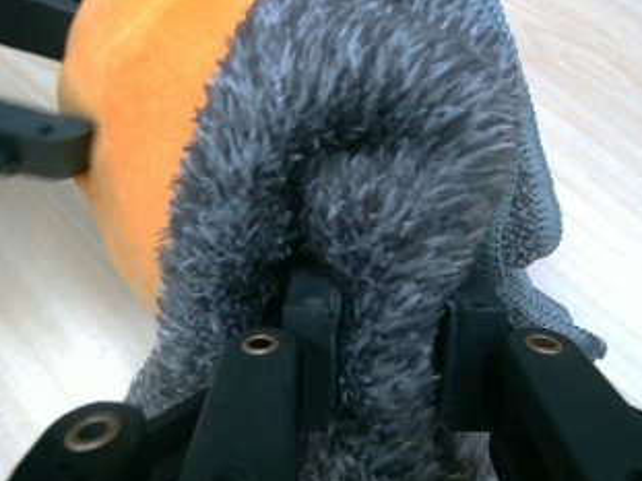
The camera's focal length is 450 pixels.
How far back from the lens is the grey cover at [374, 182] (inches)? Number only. 3.1
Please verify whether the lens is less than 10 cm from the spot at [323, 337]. yes
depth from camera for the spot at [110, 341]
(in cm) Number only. 18.9
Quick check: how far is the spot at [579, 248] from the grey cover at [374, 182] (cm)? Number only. 15.8
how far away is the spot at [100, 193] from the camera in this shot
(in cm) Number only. 13.7
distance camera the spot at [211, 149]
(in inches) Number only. 3.2
